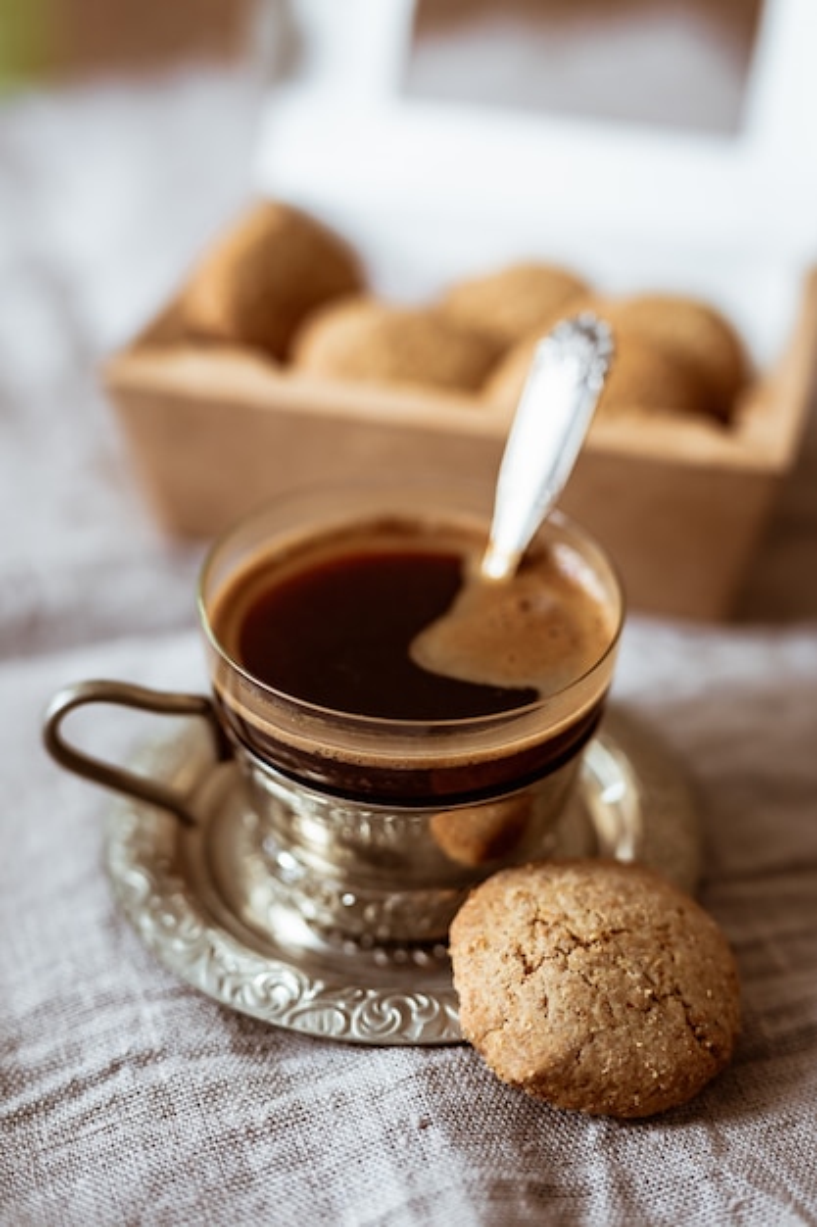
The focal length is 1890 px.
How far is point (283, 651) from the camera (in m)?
0.34
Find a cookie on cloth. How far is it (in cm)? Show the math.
Location: (594, 986)
Edge pixels: (453, 922), (731, 1049)
Size in pixels = √((731 - 453)² + (1049 - 922)²) = 306 px
Actual size ≈ 5.0 cm
Distance = focal length · actual size / size in pixels = 1890 · 5.0 / 306 = 30.9 cm
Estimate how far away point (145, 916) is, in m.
0.34
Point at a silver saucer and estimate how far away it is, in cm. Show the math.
Location: (336, 965)
Edge pixels: (136, 924), (694, 835)
Size in pixels = √((694 - 136)² + (924 - 835)²) = 565 px
Actual size ≈ 10.4 cm
Distance = focal length · actual size / size in pixels = 1890 · 10.4 / 565 = 34.8 cm
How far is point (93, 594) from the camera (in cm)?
45.8
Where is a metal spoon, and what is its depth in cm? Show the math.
Location: (545, 436)
Edge pixels: (492, 579), (590, 312)
Size in pixels = √((590 - 492)² + (579 - 312)²) = 284 px
Actual size ≈ 5.5 cm
Distance = focal length · actual size / size in pixels = 1890 · 5.5 / 284 = 36.6 cm
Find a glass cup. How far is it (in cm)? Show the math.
Location: (375, 775)
Edge pixels: (61, 692), (571, 786)
Size in pixels = √((571 - 61)² + (786 - 692)²) = 519 px
Actual size ≈ 9.1 cm
Distance = focal length · actual size / size in pixels = 1890 · 9.1 / 519 = 33.1 cm
